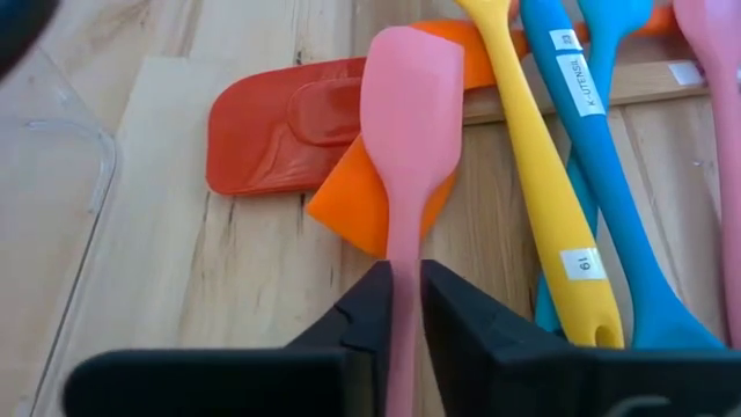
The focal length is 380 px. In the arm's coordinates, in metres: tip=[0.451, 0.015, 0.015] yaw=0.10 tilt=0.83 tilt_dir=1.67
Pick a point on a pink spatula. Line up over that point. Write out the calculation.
Pink spatula: at (412, 77)
Going straight down, the gripper lands at: (402, 298)
Gap right in the picture ≈ 0.005 m
Gap up in the picture ≈ 0.071 m
Picture right, in the arm's axes = (cos(yaw), sin(yaw)) = (cos(0.10), sin(0.10)) = (0.995, 0.100)
Picture up, in the arm's axes = (-sin(yaw), cos(yaw)) = (-0.100, 0.995)
Move = gap right * picture right + gap up * picture up = 0.005 * (0.995, 0.100) + 0.071 * (-0.100, 0.995) = (-0.002, 0.071) m
Target = tip + move = (0.451, 0.015) + (-0.002, 0.071) = (0.449, 0.086) m
Distance to move = sqrt((-0.002)^2 + 0.071^2) = 0.071 m
Lined up before moving (within 0.02 m)? 0.071 >= 0.02, so no
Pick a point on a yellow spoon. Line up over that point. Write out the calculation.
Yellow spoon: at (580, 289)
Going straight down, the gripper lands at: (402, 298)
Gap right in the picture ≈ 0.051 m
Gap up in the picture ≈ -0.003 m
Picture right, in the arm's axes = (cos(yaw), sin(yaw)) = (cos(0.10), sin(0.10)) = (0.995, 0.100)
Picture up, in the arm's axes = (-sin(yaw), cos(yaw)) = (-0.100, 0.995)
Move = gap right * picture right + gap up * picture up = 0.051 * (0.995, 0.100) + (-0.003) * (-0.100, 0.995) = (0.051, 0.002) m
Target = tip + move = (0.451, 0.015) + (0.051, 0.002) = (0.502, 0.017) m
Distance to move = sqrt(0.051^2 + 0.002^2) = 0.051 m
Lined up before moving (within 0.02 m)? 0.051 >= 0.02, so no
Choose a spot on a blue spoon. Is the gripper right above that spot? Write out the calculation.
Blue spoon: at (669, 329)
Going straight down, the gripper lands at: (402, 298)
Gap right in the picture ≈ 0.079 m
Gap up in the picture ≈ -0.014 m
Picture right, in the arm's axes = (cos(yaw), sin(yaw)) = (cos(0.10), sin(0.10)) = (0.995, 0.100)
Picture up, in the arm's axes = (-sin(yaw), cos(yaw)) = (-0.100, 0.995)
Move = gap right * picture right + gap up * picture up = 0.079 * (0.995, 0.100) + (-0.014) * (-0.100, 0.995) = (0.080, -0.006) m
Target = tip + move = (0.451, 0.015) + (0.080, -0.006) = (0.531, 0.009) m
Distance to move = sqrt(0.080^2 + (-0.006)^2) = 0.080 m
Lined up (within 0.02 m)? 0.080 >= 0.02, so no
